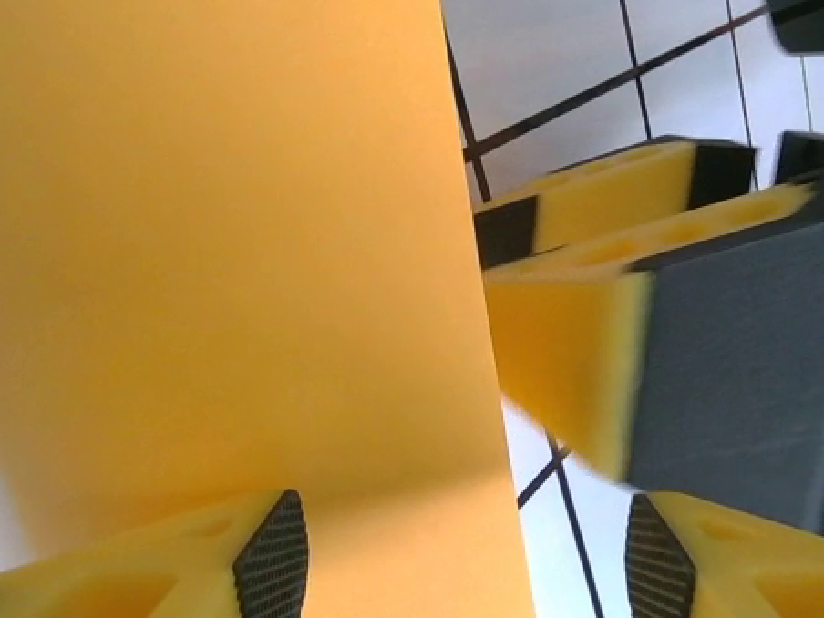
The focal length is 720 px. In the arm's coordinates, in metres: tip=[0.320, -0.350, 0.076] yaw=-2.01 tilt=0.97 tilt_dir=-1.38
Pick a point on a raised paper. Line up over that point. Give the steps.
Raised paper: pixel (188, 185)
Spot straight below the gripper: (407, 508)
Offset right in the picture ≈ -0.031 m
Offset up in the picture ≈ 0.043 m
Picture right, in the arm's axes = (cos(yaw), sin(yaw)) = (cos(-2.01), sin(-2.01)) = (-0.425, -0.905)
Picture up, in the arm's axes = (-sin(yaw), cos(yaw)) = (0.905, -0.425)
Move = offset right × picture right + offset up × picture up = -0.031 × (-0.425, -0.905) + 0.043 × (0.905, -0.425) = (0.052, 0.010) m
Goal = tip + move = (0.320, -0.350) + (0.052, 0.010) = (0.372, -0.340) m
Length of the move = √(0.052² + 0.010²) = 0.053 m
Lined up before moving (within 0.02 m)? 0.053 ≥ 0.02, so no
